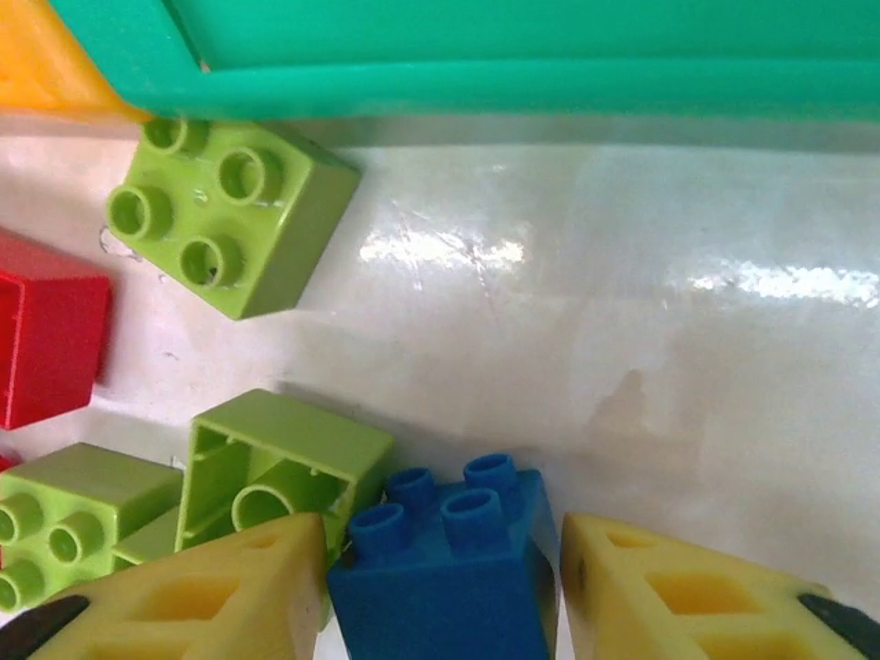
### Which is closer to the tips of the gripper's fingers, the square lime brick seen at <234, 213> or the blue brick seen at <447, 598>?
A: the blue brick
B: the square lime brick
A

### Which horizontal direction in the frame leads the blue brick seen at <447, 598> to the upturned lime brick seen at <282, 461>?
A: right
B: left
B

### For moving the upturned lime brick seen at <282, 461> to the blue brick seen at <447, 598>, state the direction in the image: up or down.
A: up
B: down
B

